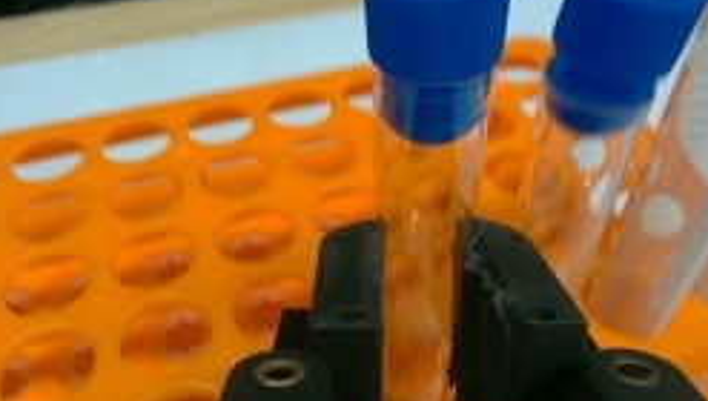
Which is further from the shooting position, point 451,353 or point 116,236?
point 116,236

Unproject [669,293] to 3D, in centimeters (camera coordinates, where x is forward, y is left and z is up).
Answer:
(11.0, -5.7, -1.7)

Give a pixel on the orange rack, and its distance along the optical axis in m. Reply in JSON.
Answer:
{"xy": [41, 327], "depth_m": 0.124}

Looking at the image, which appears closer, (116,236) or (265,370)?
(265,370)

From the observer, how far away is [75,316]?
12.6 cm

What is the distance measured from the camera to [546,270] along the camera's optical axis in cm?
8.2

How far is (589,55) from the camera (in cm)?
7.6

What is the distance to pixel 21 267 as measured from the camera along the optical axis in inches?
5.39

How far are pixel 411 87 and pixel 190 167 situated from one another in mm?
107

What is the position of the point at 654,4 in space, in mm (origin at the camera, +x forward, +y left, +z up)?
(70, -33, 21)

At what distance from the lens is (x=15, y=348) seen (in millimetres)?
121

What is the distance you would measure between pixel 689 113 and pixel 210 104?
0.127 m

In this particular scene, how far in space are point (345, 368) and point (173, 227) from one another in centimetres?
8.2

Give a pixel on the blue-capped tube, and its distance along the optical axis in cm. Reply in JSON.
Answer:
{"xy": [428, 156], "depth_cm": 7.0}

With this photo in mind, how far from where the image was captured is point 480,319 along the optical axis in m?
0.081

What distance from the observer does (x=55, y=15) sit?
37.5 cm

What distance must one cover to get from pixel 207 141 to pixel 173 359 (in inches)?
2.80

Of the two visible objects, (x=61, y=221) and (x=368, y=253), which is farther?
(x=61, y=221)

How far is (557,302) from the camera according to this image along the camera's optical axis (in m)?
0.075
